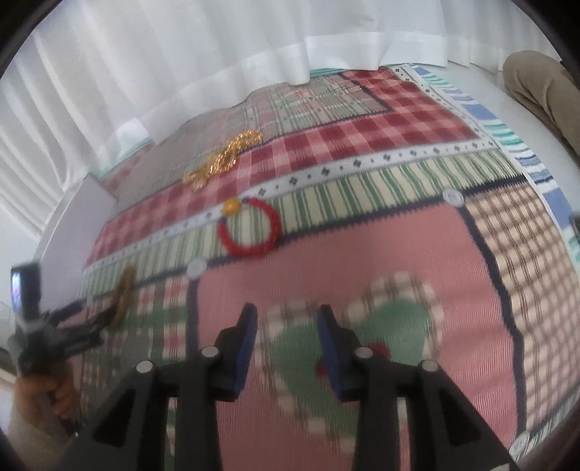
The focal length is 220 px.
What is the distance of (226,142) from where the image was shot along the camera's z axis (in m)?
0.309

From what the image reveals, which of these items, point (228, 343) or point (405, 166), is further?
point (405, 166)

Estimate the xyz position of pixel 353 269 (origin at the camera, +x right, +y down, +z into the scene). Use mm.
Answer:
(47, 14, 151)

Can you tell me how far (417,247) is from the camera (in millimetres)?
144

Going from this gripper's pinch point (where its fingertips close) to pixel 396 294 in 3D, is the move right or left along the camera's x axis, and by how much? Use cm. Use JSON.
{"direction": "right", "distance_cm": 7.2}

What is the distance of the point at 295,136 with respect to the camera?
0.256 metres

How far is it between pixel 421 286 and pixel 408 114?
23.6cm

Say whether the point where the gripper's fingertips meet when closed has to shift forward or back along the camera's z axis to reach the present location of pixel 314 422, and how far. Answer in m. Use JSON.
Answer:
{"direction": "back", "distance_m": 0.021}

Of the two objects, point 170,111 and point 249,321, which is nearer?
point 249,321

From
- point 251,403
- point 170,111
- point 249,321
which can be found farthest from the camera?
point 170,111

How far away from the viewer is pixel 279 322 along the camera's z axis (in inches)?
5.88

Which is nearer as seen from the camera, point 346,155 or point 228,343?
point 228,343

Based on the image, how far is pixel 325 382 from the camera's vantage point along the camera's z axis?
120 millimetres

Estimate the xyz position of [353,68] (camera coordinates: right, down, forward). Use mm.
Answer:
(138, -371, 328)

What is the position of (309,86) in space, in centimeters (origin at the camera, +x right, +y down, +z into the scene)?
(4.4, -30.6, 33.6)

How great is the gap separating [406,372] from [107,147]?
0.813 m

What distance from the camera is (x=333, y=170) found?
0.206 m

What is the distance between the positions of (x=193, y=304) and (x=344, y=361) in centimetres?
14.6

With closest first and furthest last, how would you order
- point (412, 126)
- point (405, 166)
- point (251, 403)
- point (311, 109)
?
point (251, 403) < point (405, 166) < point (412, 126) < point (311, 109)

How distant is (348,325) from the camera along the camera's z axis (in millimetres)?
133

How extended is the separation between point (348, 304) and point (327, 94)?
0.335 meters

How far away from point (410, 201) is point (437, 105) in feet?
0.720

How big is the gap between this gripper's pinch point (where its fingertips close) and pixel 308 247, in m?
0.059

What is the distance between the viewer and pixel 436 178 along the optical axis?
0.166 m

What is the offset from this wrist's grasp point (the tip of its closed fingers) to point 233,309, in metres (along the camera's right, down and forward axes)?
(-0.042, 0.009, 0.036)

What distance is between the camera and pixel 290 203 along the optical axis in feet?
0.654

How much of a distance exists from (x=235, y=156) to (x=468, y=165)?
28.1cm
